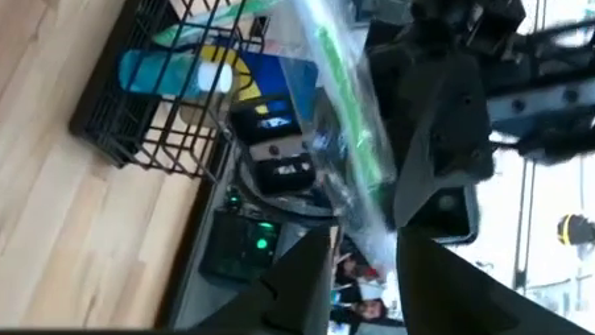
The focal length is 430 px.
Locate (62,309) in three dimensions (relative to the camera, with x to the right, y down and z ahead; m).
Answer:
(-0.196, 0.119, 0.367)

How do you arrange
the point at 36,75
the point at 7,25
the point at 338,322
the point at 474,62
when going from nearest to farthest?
the point at 474,62, the point at 7,25, the point at 36,75, the point at 338,322

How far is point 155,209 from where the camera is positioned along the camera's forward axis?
486 millimetres

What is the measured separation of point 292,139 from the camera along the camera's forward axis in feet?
0.749

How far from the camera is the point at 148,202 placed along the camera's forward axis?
18.55 inches

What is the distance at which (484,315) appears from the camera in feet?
0.199

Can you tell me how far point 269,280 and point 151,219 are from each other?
1.436 feet

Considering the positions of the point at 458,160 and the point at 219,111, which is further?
the point at 219,111

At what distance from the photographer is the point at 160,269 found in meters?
0.525

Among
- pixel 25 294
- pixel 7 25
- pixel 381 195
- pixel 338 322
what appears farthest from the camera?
pixel 338 322

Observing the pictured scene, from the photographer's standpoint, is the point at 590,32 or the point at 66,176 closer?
the point at 590,32

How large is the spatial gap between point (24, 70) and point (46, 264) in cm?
14.9

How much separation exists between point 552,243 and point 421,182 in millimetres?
3883

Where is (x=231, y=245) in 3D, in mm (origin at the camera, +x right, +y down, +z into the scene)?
(-463, 559, 3071)

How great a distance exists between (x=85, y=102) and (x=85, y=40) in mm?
47

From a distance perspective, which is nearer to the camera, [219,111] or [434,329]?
[434,329]

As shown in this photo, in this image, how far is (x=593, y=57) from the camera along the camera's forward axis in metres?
0.176

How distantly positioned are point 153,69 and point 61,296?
202mm

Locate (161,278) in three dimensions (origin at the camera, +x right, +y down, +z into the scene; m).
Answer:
(-0.166, 0.137, 0.533)

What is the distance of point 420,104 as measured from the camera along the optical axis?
15.9 cm

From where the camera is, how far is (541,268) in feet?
11.138

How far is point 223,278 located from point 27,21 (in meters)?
2.909

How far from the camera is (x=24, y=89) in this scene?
290 millimetres
